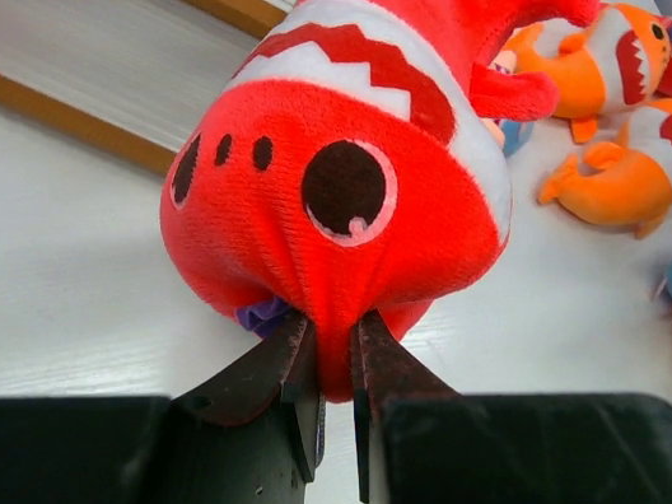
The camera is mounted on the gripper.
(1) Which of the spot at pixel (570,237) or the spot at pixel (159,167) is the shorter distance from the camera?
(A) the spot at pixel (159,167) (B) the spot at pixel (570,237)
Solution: A
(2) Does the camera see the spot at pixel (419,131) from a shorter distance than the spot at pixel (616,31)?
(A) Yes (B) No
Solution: A
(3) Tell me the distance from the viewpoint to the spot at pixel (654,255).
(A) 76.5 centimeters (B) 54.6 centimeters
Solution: B
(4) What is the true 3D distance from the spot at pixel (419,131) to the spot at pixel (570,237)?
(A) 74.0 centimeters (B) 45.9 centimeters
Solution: B
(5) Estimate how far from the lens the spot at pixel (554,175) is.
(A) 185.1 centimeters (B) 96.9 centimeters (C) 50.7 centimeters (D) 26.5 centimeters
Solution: C
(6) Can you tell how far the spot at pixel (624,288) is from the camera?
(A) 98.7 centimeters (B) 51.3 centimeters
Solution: B
